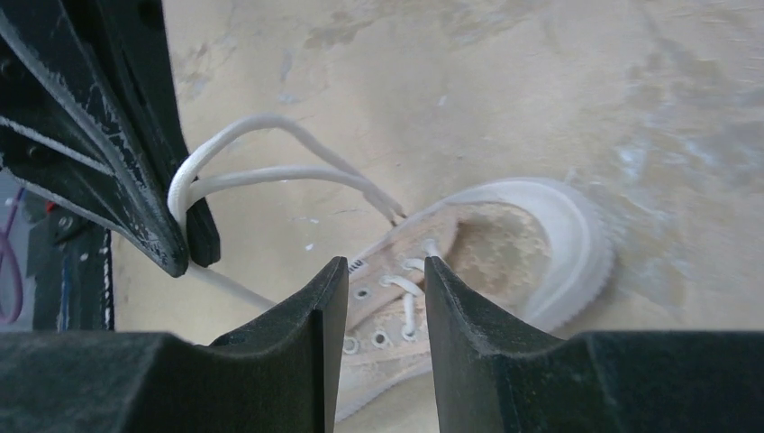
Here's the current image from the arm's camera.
The sneaker at x=515, y=234 lies at roughly 21.0 centimetres from the camera.
The lateral move that lines the hand up with the sneaker at x=515, y=234 is 7.0 centimetres to the right.
